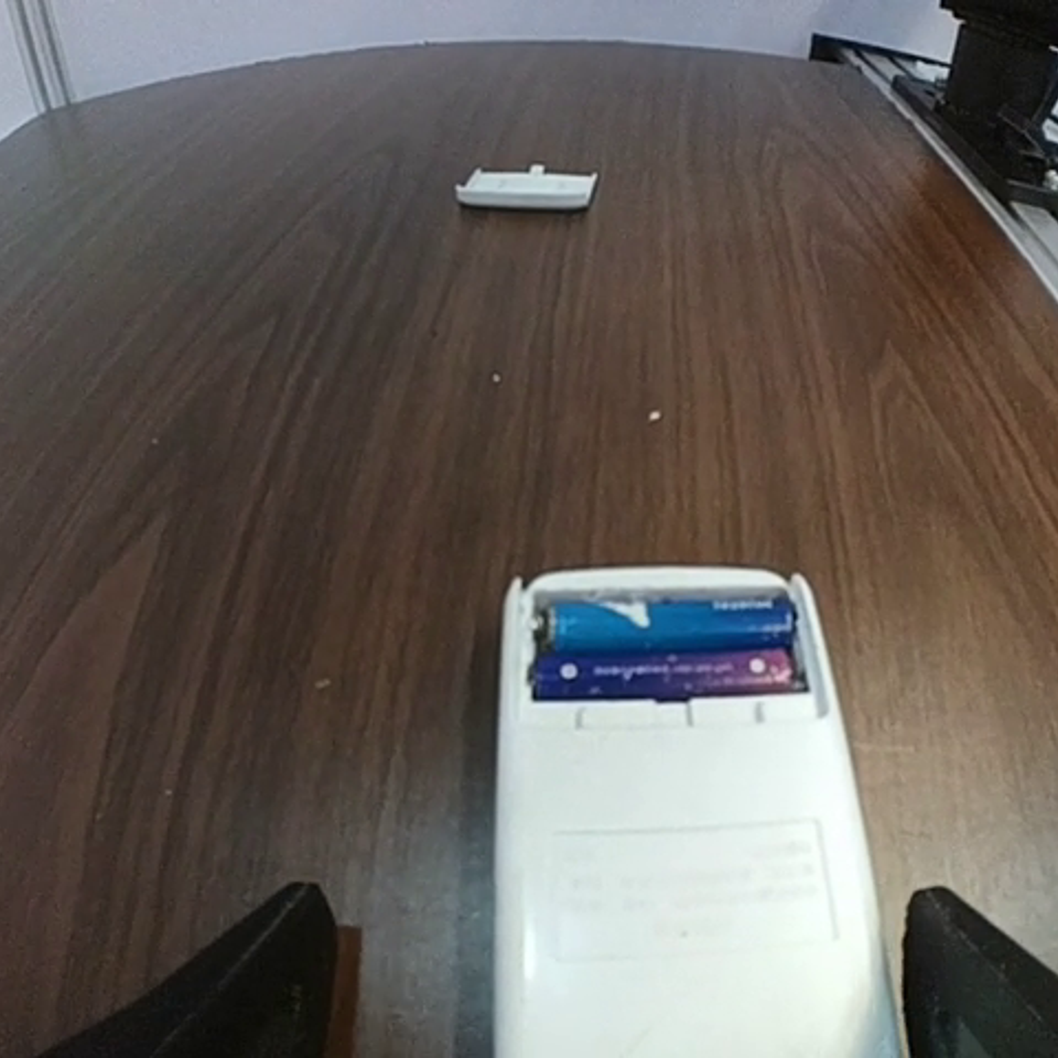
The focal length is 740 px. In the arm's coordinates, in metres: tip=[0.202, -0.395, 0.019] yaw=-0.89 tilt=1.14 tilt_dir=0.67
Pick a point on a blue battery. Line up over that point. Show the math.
Blue battery: at (602, 627)
Spot straight below the gripper: (617, 936)
Error right in the image ≈ -0.002 m
Error up in the image ≈ 0.050 m
Image right, in the arm's axes = (cos(yaw), sin(yaw)) = (cos(-0.89), sin(-0.89)) = (0.629, -0.777)
Image up, in the arm's axes = (-sin(yaw), cos(yaw)) = (0.777, 0.629)
Move = error right × image right + error up × image up = -0.002 × (0.629, -0.777) + 0.050 × (0.777, 0.629) = (0.038, 0.033) m
Goal = tip + move = (0.202, -0.395) + (0.038, 0.033) = (0.240, -0.362) m
Distance to move = √(0.038² + 0.033²) = 0.050 m
Lined up already (within 0.02 m)? 0.050 ≥ 0.02, so no
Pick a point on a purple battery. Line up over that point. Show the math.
Purple battery: at (563, 677)
Spot straight below the gripper: (617, 936)
Error right in the image ≈ -0.008 m
Error up in the image ≈ 0.039 m
Image right, in the arm's axes = (cos(yaw), sin(yaw)) = (cos(-0.89), sin(-0.89)) = (0.629, -0.777)
Image up, in the arm's axes = (-sin(yaw), cos(yaw)) = (0.777, 0.629)
Move = error right × image right + error up × image up = -0.008 × (0.629, -0.777) + 0.039 × (0.777, 0.629) = (0.025, 0.031) m
Goal = tip + move = (0.202, -0.395) + (0.025, 0.031) = (0.227, -0.364) m
Distance to move = √(0.025² + 0.031²) = 0.040 m
Lined up already (within 0.02 m)? 0.040 ≥ 0.02, so no
